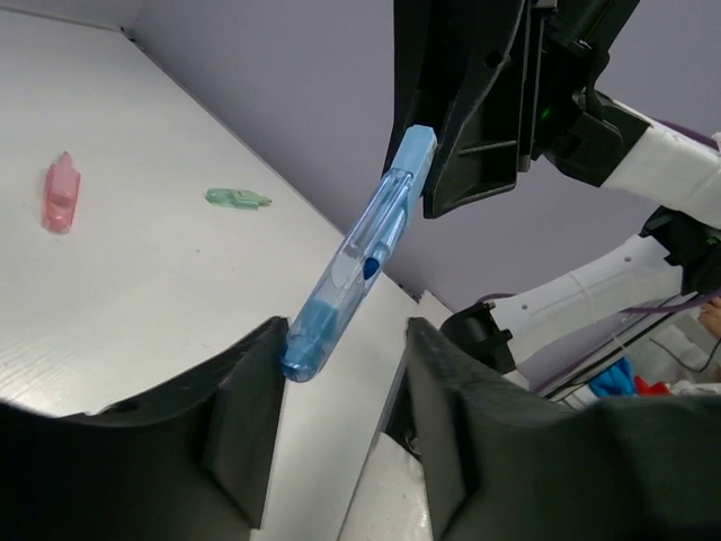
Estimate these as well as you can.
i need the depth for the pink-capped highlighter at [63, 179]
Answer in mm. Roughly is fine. 416
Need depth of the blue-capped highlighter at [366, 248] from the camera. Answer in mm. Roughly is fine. 137
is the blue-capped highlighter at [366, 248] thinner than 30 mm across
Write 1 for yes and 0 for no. 1
